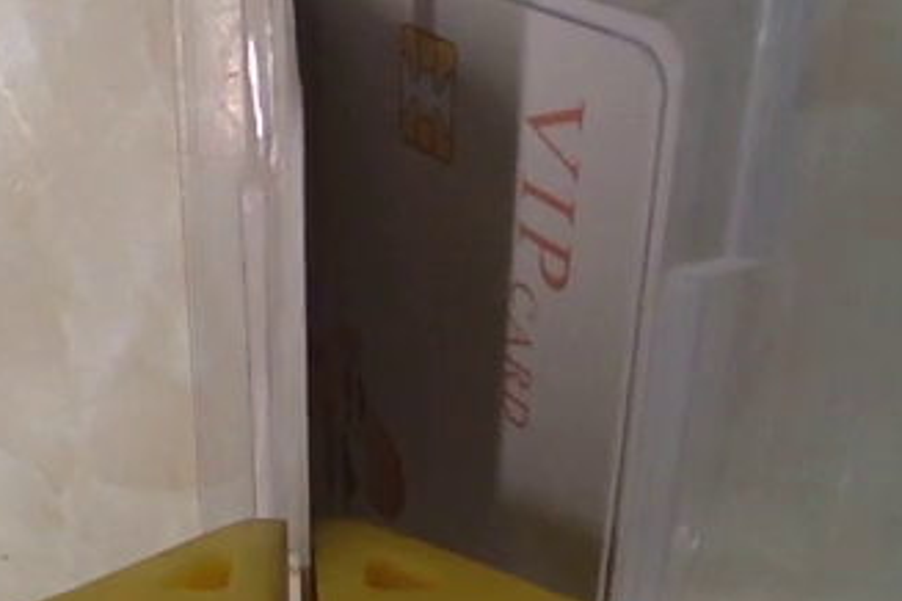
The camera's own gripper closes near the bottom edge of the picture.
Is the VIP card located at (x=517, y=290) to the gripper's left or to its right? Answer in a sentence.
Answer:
In this image, the VIP card located at (x=517, y=290) sits on the gripper's right.
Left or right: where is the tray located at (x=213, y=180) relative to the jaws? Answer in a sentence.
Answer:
Relative to the gripper, the tray located at (x=213, y=180) is on the left.
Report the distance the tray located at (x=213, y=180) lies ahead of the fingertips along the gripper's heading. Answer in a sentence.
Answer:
Moving straight along its axis, the tool tip reaches the level of the tray located at (x=213, y=180) after 5.3cm.
